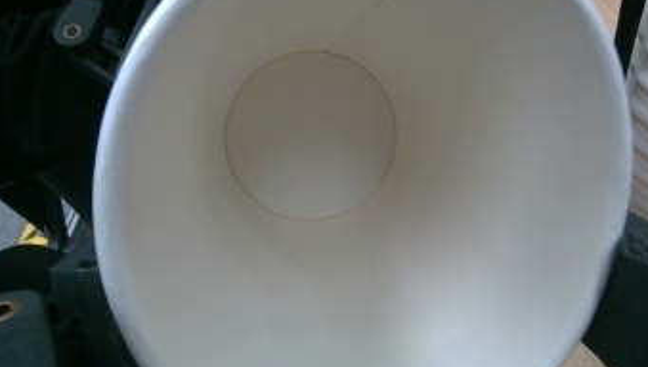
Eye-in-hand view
**Question:** what's the real distance the point at (x=431, y=186) to the point at (x=362, y=86)
I need it in centimeters. Digits only.
**Answer:** 4.1

**Question:** Could you estimate how far the point at (x=44, y=138) is from the camera? I need it in centimeters. Digits only.
**Answer:** 34.1

**Question:** Which one is deeper in the image, the point at (x=362, y=86) or the point at (x=77, y=329)?
**Answer:** point at (x=362, y=86)

**Question:** Which is more close to camera, the point at (x=585, y=106) or the point at (x=431, y=186)?
**Answer:** point at (x=585, y=106)

**Question:** Estimate the true distance between the point at (x=585, y=106) and the point at (x=230, y=151). I need it in centimeters. Digits only.
**Answer:** 9.7

